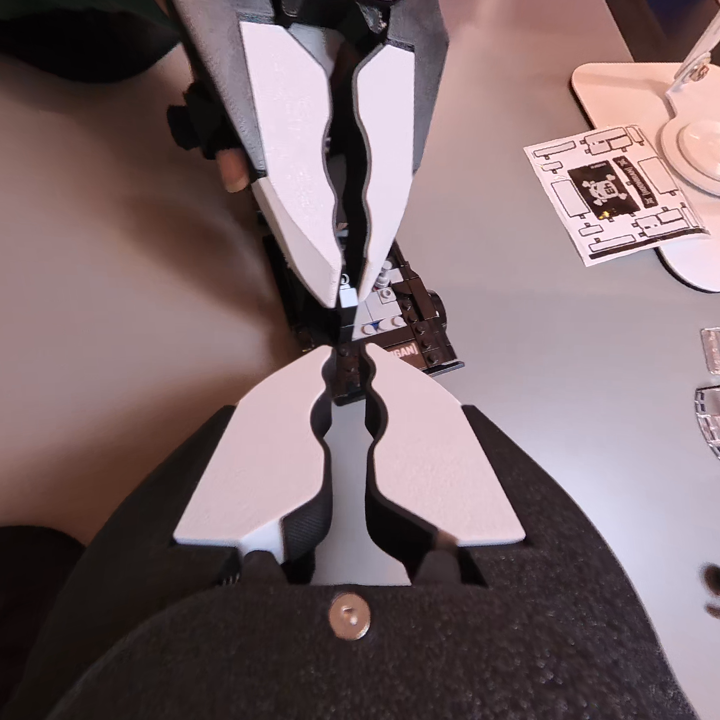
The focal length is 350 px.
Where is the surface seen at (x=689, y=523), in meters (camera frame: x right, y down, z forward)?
(0.170, 0.085, 0.183)

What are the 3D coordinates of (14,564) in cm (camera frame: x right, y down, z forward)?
(-13.2, 7.8, 12.6)

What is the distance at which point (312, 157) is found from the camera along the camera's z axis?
0.124 meters

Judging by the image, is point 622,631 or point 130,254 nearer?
point 622,631

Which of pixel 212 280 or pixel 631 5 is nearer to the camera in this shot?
pixel 212 280

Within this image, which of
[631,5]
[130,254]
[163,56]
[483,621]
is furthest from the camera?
[631,5]

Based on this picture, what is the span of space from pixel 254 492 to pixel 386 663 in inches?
1.51

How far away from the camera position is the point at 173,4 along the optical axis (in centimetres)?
9.8

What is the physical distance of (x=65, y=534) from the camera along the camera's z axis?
5.61 inches

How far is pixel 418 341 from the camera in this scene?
0.566ft

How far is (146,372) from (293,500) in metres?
0.146

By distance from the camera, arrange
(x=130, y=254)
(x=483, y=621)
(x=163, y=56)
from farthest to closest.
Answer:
(x=163, y=56) > (x=130, y=254) > (x=483, y=621)

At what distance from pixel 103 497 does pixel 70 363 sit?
70 millimetres

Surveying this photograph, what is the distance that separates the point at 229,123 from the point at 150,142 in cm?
16.9

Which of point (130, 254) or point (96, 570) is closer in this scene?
point (96, 570)

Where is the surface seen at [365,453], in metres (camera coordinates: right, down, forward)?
(0.002, 0.048, 0.176)

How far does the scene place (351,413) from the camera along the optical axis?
18.2 cm

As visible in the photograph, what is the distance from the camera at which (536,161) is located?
269 mm

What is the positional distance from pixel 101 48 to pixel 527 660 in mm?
371

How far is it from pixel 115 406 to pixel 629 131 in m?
0.393

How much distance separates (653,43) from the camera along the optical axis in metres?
0.348

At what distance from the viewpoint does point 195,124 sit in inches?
5.02

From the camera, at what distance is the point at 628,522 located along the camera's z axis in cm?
17.9
